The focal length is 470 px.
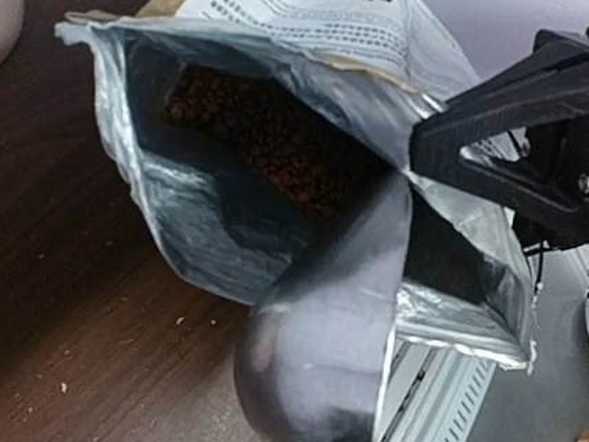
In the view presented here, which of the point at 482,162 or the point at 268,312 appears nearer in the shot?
the point at 268,312

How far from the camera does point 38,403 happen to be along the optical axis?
21.9cm

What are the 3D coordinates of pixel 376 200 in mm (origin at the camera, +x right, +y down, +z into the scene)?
(23, -6, 130)

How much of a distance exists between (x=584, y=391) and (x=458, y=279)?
1.798 feet

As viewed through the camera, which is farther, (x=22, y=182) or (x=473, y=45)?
(x=473, y=45)

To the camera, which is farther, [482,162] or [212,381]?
[212,381]

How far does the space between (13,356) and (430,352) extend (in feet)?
1.10

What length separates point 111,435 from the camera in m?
0.23

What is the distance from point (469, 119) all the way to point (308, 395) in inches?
3.62

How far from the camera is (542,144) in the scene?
154 mm

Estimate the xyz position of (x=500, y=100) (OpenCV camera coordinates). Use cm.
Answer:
(6.3, -3.8, 13.1)

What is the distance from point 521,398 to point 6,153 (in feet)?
1.76

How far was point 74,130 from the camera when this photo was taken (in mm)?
288

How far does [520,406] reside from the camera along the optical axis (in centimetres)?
44.9

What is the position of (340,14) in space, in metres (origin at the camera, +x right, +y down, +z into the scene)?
(0.020, -0.100, 0.211)

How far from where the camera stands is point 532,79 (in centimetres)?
13.2

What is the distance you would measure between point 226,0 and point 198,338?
19.9 cm

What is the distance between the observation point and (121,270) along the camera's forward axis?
0.906ft

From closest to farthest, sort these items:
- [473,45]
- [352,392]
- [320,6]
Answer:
[352,392]
[320,6]
[473,45]

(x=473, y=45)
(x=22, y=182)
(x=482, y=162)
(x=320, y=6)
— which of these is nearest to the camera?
(x=482, y=162)

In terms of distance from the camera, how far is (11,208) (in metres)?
0.25

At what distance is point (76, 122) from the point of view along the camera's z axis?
291mm

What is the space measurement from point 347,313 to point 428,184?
0.08 metres
